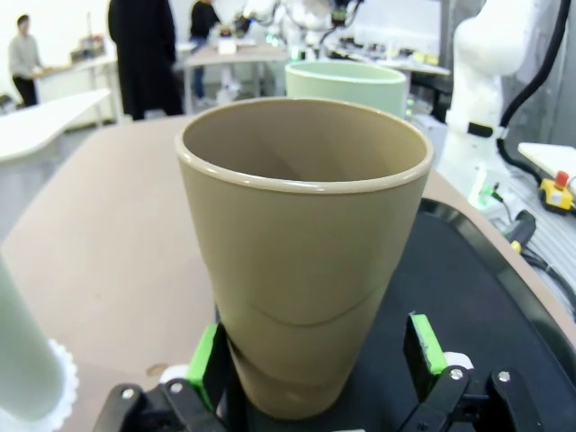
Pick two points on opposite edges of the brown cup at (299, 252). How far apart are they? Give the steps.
Real span ~ 6.6 cm
Opposite edges: (209, 275), (411, 225)
Span in the image = sqrt((411 - 209)**2 + (275 - 225)**2) = 208 px
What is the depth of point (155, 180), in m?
0.42
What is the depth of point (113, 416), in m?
0.07
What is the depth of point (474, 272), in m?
0.27
